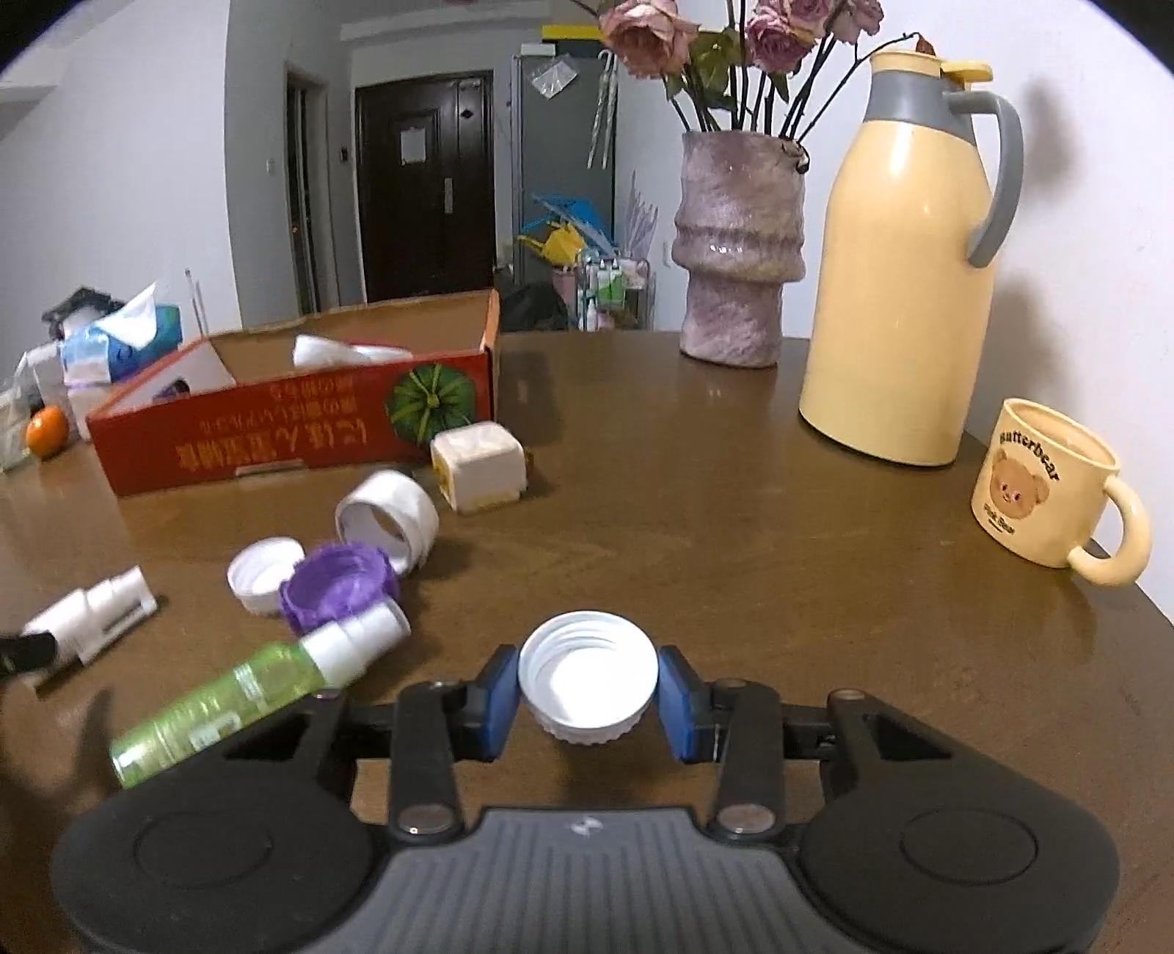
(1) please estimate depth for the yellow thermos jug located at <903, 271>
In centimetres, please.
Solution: 28.7
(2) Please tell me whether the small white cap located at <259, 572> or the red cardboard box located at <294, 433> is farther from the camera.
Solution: red cardboard box
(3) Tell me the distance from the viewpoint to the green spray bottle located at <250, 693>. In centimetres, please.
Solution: 15.1
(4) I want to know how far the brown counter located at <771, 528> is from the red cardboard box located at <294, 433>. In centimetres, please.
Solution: 30.1
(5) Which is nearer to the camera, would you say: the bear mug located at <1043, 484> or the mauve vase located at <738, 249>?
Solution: bear mug
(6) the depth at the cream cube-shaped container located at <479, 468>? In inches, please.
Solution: 11.2
